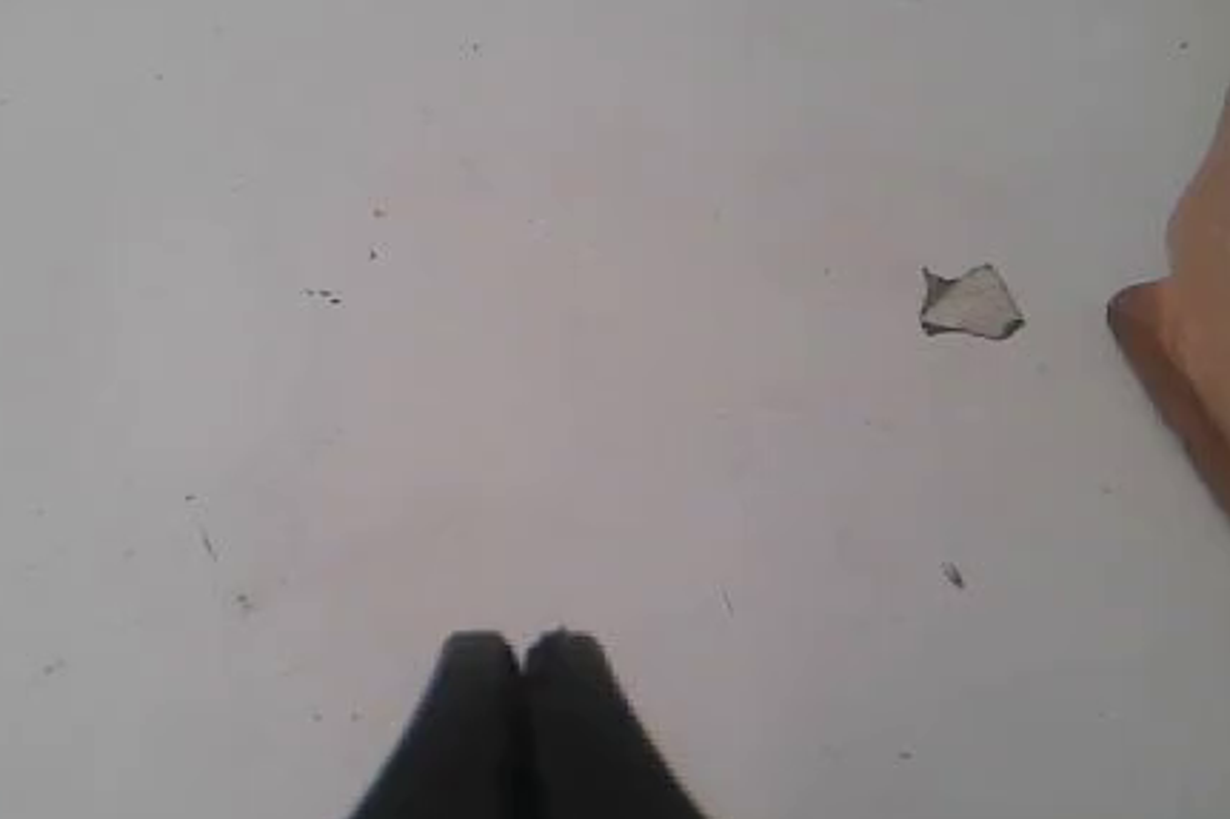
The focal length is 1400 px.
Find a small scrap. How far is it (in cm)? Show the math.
Pixel: (971, 303)
Edge pixels: (924, 297), (1018, 304)
Apparent size = √((1018 − 924)² + (304 − 297)²) = 94 px
Physical size ≈ 1.8 cm
Distance from the camera = focal length × physical size / apparent size = 1400 × 1.8 / 94 = 26.8 cm
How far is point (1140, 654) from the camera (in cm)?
22.3
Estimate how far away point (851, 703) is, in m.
0.221
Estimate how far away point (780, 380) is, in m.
0.268
